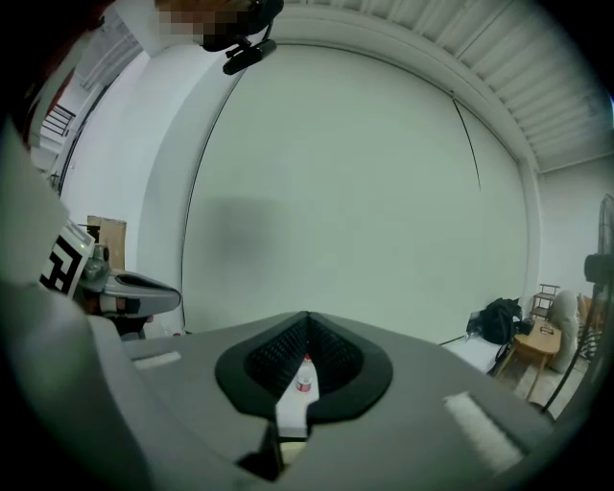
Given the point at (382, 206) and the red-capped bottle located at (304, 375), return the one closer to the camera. the red-capped bottle located at (304, 375)
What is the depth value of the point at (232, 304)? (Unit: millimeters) around 524 mm
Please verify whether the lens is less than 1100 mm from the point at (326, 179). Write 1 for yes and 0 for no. 1
